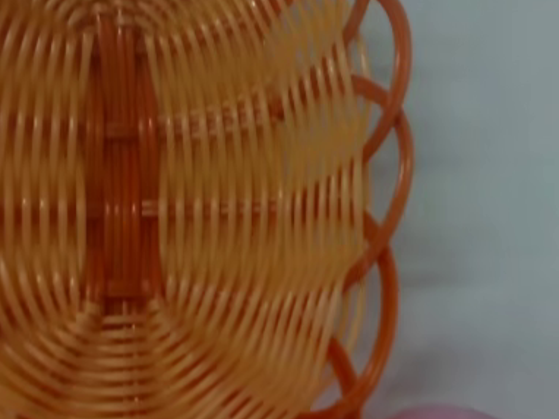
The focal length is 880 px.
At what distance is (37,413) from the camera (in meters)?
0.188

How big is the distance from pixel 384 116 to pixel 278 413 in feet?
0.224

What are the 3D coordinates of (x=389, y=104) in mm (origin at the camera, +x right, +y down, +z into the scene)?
(25, -23, 196)

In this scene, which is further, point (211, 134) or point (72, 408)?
point (211, 134)

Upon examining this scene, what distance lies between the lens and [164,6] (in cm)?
22.8

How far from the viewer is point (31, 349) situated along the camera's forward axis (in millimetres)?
195

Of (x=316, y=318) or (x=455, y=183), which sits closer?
(x=316, y=318)

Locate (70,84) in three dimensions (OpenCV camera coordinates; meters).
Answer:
(-0.052, -0.031, 0.221)

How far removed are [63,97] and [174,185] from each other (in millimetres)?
35

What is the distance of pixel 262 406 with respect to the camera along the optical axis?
0.187m

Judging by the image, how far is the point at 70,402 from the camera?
193 millimetres

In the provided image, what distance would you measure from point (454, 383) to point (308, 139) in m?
0.071

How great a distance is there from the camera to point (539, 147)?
0.815ft

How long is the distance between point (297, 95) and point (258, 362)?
65 mm

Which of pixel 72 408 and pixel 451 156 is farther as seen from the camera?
pixel 451 156

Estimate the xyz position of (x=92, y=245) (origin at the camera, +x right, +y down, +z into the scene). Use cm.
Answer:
(-4.4, 0.8, 21.0)

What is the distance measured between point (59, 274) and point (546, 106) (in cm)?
14.3

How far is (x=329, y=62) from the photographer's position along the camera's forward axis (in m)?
0.210

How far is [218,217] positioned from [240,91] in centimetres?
3.4

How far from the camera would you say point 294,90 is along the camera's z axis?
21.7 centimetres

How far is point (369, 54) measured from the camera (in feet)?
0.812
